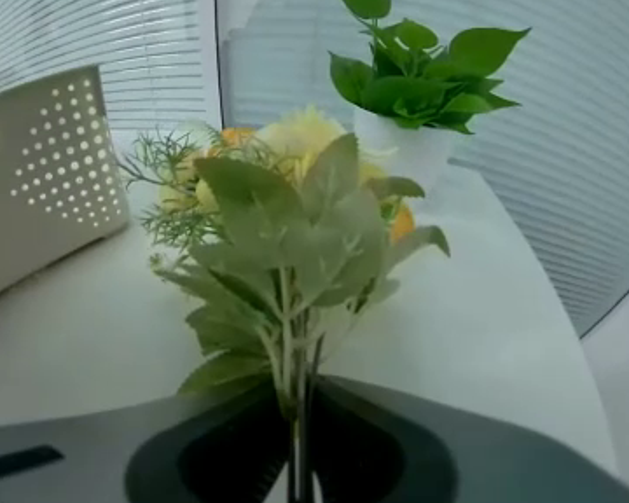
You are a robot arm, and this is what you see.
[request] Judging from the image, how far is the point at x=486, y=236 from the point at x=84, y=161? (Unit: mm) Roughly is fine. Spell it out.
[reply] Three hundred eighty-six millimetres
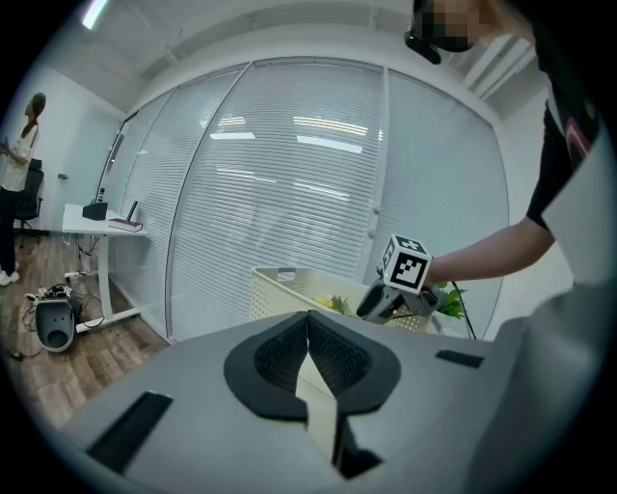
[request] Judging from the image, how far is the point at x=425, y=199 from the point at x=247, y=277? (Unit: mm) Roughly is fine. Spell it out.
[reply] Nine hundred fifty millimetres
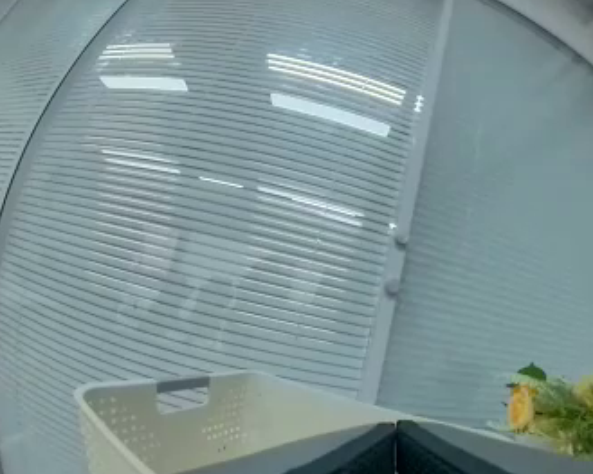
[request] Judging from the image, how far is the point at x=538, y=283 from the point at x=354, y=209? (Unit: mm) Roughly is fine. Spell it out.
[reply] Five hundred twenty-three millimetres
